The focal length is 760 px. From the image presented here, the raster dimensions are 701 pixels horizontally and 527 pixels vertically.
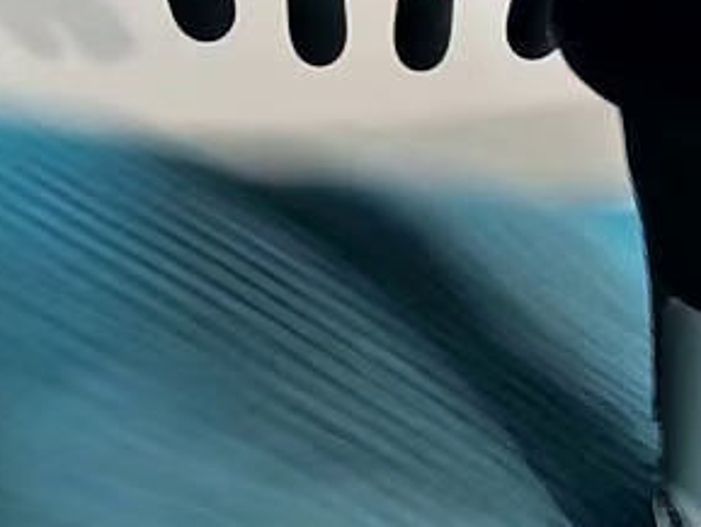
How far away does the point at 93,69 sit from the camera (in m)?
0.23

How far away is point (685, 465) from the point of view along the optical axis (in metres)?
0.08

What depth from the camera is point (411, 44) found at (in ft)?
0.55

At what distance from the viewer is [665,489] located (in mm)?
91
